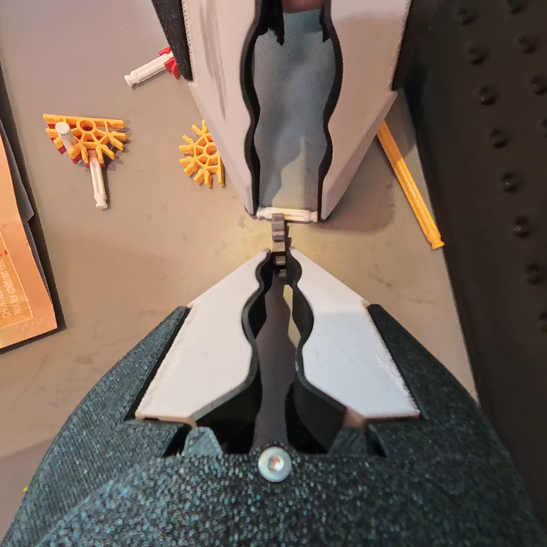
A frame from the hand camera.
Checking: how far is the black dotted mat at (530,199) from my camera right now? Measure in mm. About 128 mm.
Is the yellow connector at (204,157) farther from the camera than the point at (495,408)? Yes.
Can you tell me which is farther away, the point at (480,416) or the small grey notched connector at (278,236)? The small grey notched connector at (278,236) is the more distant one.
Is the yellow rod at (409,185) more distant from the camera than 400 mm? No.
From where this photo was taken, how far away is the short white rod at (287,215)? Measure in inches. Depth: 6.2 in.
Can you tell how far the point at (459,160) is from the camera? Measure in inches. 5.4 in.
